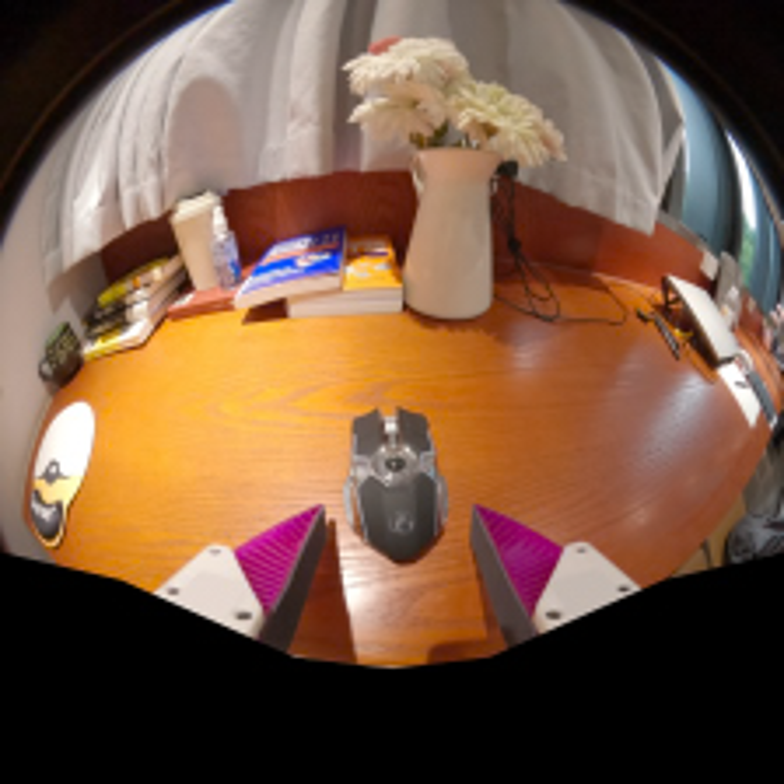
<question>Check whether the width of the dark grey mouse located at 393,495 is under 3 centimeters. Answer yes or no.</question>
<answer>no</answer>
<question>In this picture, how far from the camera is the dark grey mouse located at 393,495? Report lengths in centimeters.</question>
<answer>18.2 centimeters</answer>
